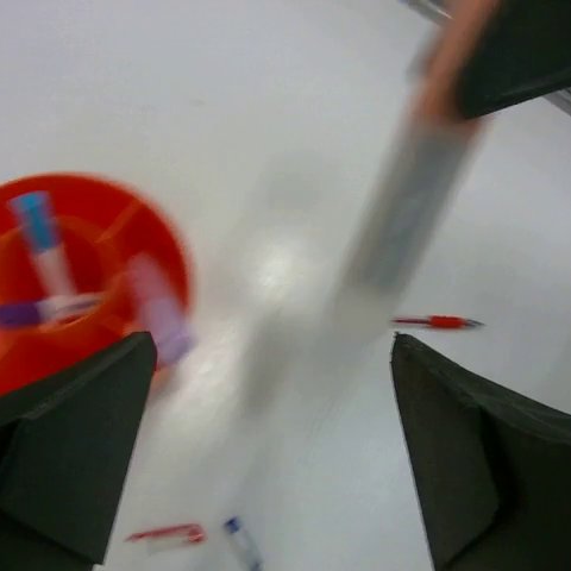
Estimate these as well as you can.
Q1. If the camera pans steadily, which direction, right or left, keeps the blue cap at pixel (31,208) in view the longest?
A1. Left

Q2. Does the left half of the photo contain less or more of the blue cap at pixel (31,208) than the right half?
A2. More

